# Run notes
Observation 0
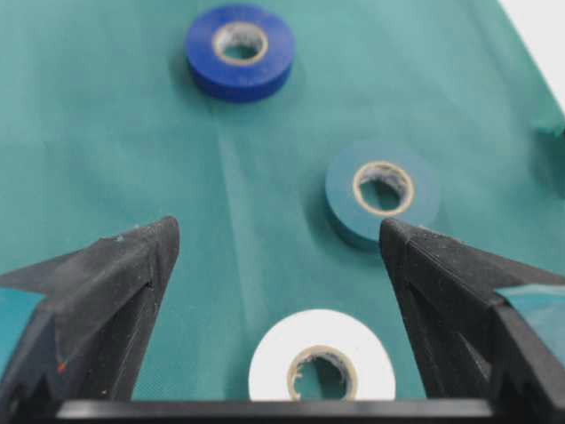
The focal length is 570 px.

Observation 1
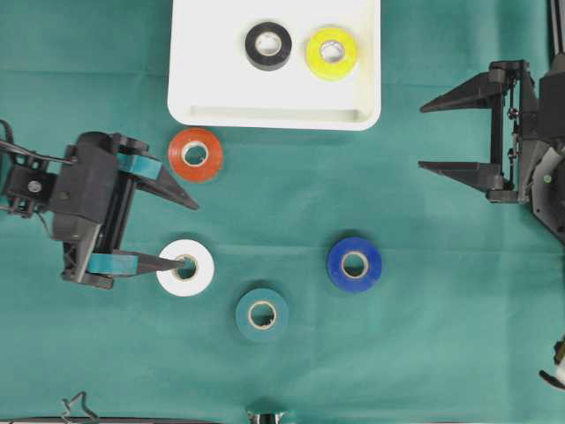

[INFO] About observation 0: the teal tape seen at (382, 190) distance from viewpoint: 366 millimeters
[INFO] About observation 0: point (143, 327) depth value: 137 millimeters
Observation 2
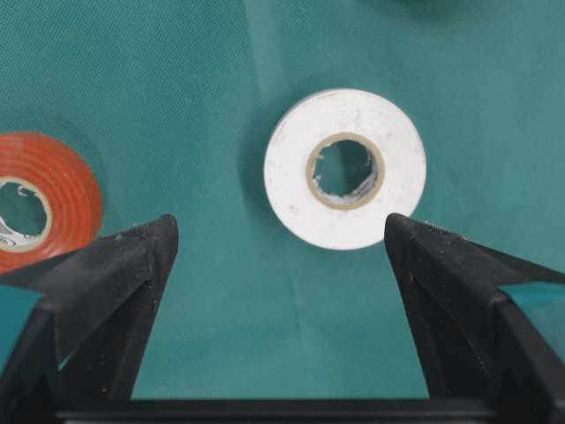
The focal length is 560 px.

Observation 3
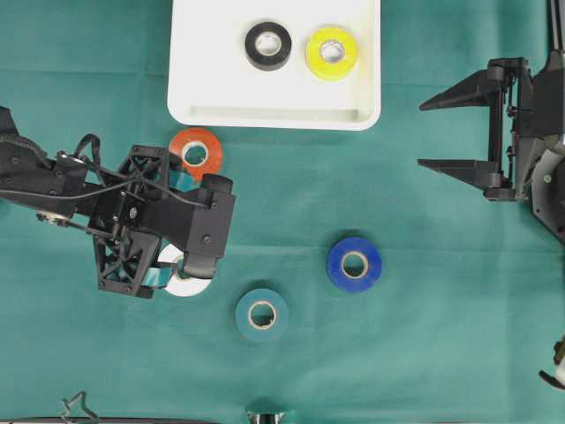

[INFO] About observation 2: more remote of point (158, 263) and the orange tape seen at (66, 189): the orange tape seen at (66, 189)
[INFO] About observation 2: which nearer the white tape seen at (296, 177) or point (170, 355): the white tape seen at (296, 177)
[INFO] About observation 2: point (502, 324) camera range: 95 millimeters
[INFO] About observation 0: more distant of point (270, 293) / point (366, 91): point (366, 91)
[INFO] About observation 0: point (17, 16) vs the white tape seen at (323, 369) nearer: the white tape seen at (323, 369)
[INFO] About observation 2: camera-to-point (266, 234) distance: 289 millimeters
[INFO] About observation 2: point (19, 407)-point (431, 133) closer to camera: point (19, 407)
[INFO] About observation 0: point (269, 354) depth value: 298 millimeters
